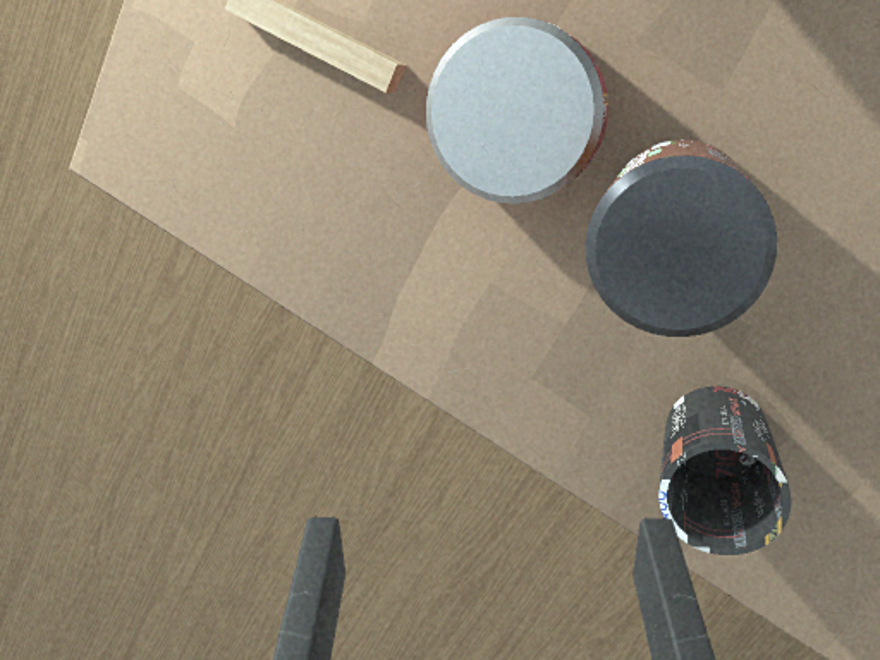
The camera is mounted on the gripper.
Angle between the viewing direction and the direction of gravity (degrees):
23
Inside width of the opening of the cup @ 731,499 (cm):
5
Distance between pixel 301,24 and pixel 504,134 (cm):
12
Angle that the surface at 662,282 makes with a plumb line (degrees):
90
